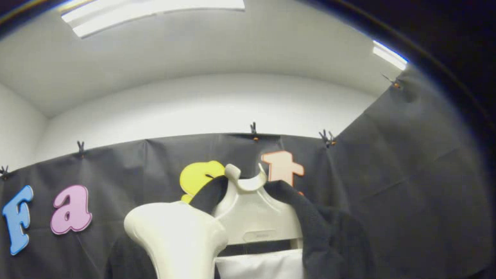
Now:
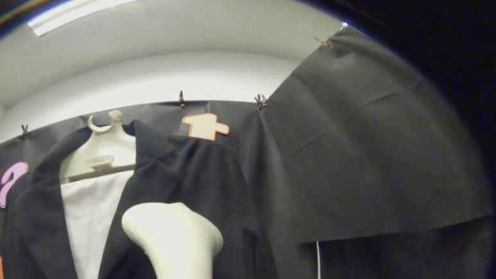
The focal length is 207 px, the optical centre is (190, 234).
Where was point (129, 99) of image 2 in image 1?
[199, 125]
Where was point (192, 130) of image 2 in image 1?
[272, 169]
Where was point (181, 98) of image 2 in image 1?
[253, 130]
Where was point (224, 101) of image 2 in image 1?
[296, 137]
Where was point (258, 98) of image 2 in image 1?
[323, 133]
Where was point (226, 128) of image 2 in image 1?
[301, 169]
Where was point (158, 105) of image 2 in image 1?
[232, 137]
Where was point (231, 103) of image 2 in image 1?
[302, 139]
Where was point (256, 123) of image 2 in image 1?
[325, 162]
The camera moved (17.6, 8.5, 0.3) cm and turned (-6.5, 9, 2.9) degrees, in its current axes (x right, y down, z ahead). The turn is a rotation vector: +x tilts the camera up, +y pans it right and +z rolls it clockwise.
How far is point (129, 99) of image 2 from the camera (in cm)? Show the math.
Same point in image 1: (199, 125)
Lens distortion: too large to triangulate
Depth ≈ 74.0 cm
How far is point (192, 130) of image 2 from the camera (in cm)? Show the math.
Same point in image 1: (272, 169)
Lens distortion: too large to triangulate
Depth ≈ 72.1 cm
